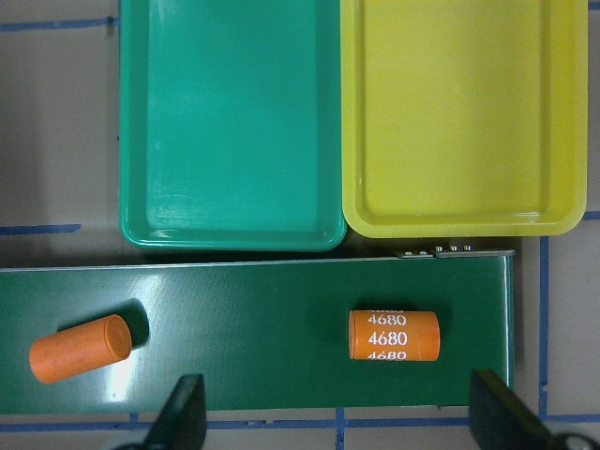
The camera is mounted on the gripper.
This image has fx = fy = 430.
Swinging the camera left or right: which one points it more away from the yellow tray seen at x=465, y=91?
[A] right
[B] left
[B] left
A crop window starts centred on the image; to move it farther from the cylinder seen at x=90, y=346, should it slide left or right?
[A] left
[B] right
[B] right
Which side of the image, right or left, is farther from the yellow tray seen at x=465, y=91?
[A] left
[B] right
[A] left
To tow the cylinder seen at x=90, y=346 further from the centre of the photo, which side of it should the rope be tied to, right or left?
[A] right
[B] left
[B] left
